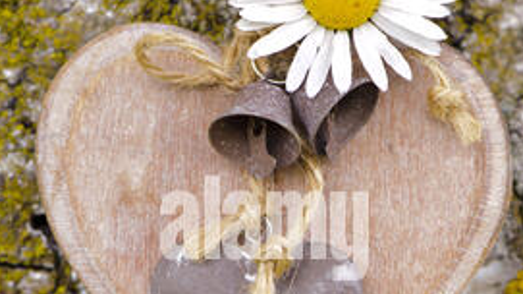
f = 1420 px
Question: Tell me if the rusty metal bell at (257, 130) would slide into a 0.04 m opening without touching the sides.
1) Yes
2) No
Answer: 1) Yes

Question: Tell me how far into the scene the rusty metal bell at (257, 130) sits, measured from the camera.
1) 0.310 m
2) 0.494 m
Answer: 1) 0.310 m

